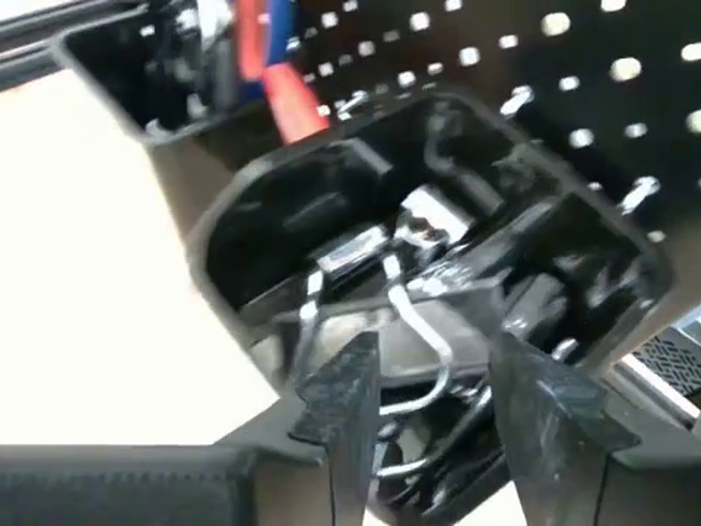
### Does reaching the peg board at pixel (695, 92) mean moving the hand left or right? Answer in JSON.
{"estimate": "right"}

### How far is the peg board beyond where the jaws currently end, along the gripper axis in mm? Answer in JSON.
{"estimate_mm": 35}

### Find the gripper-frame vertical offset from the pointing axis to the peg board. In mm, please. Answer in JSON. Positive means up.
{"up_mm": 55}

